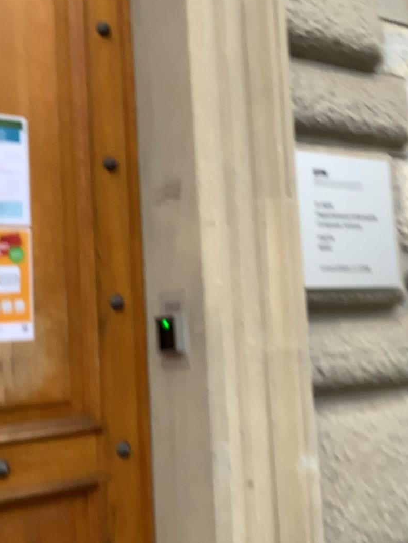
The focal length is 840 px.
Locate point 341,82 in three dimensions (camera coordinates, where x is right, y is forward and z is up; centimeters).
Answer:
(43, 257, 59)

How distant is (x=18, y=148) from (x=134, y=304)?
53 cm

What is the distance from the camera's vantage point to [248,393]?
7.11ft

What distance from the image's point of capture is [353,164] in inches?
98.5

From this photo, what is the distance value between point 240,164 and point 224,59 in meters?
0.29

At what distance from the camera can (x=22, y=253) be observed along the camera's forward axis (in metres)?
2.25

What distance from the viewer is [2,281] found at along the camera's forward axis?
2213mm

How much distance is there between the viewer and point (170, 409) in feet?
7.59

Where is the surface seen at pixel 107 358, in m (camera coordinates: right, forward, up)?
(-0.26, 2.35, -0.24)

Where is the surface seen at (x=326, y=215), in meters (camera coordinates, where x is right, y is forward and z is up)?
(0.35, 2.41, 0.16)

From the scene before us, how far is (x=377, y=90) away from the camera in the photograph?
2.65m

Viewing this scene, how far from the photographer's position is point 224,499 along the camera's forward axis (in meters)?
2.12

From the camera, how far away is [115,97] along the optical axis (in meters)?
2.44

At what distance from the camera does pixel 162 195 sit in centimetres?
235
